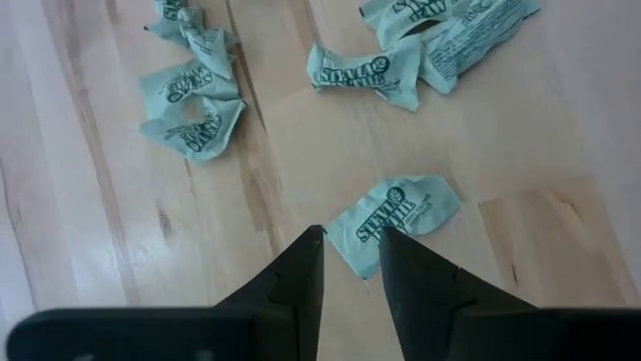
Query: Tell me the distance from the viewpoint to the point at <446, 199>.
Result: Roughly 5.6in
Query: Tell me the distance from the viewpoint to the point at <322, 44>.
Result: Roughly 6.4in
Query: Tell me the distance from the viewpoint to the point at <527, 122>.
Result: Roughly 5.2in
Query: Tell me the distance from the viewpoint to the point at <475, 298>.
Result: Roughly 2.4in
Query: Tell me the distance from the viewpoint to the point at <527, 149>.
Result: Roughly 5.2in
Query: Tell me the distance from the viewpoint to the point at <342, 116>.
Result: Roughly 6.3in
